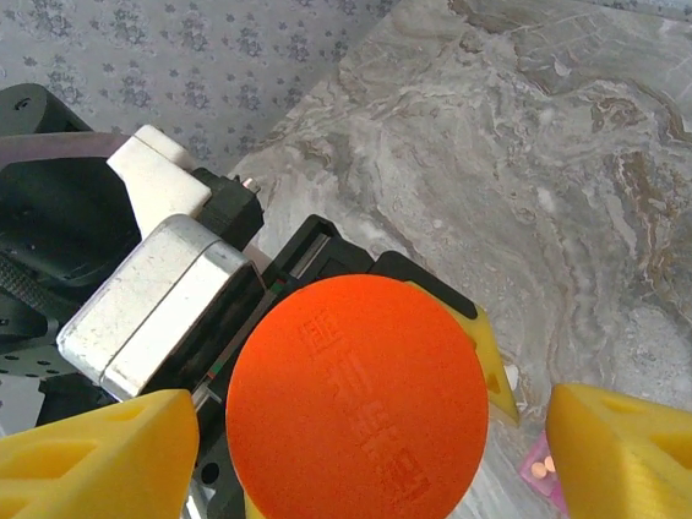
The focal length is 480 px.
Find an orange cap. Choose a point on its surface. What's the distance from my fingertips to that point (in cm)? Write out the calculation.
Where the fingertips would meet: at (372, 409), depth: about 9.3 cm
Orange cap: at (358, 399), depth: about 8.6 cm
Ahead = object depth - fingertip depth = 8.6 - 9.3 = -0.7 cm
Right of the fingertips: about -0.3 cm
Down from the fingertips: about -0.4 cm
Total distance = sqrt(ahead^2 + right^2 + down^2) = sqrt((-0.7)^2 + (-0.3)^2 + (-0.4)^2) = 0.9 cm
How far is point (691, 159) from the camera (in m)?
0.433
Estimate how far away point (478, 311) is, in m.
0.165
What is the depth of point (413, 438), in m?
0.084
